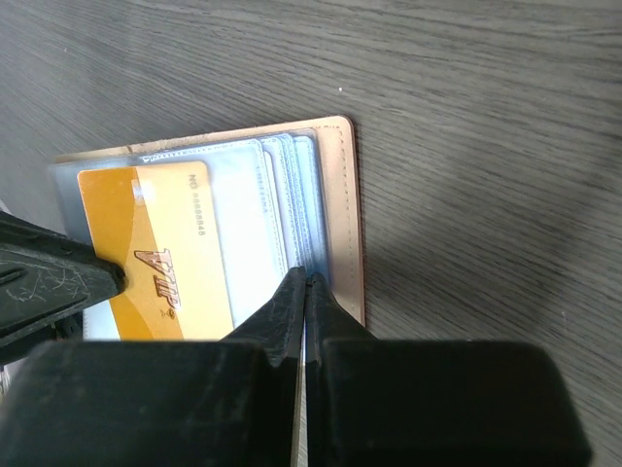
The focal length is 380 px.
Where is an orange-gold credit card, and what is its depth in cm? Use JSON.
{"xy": [150, 213], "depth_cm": 15.1}
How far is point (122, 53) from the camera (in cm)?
21.8
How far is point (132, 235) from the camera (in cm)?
15.4
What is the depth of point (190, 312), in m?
0.164
